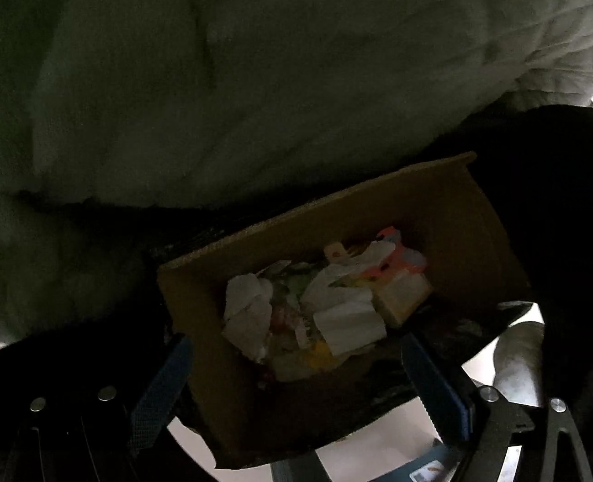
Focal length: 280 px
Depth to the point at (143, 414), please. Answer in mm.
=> Looks like 61 millimetres.
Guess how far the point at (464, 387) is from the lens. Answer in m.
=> Maybe 0.065 metres.
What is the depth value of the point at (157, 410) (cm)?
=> About 7.1 centimetres.
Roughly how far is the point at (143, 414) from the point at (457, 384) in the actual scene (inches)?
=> It comes to 3.7 inches.
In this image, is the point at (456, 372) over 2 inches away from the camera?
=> Yes.
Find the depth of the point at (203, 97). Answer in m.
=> Somewhere near 0.084 metres.
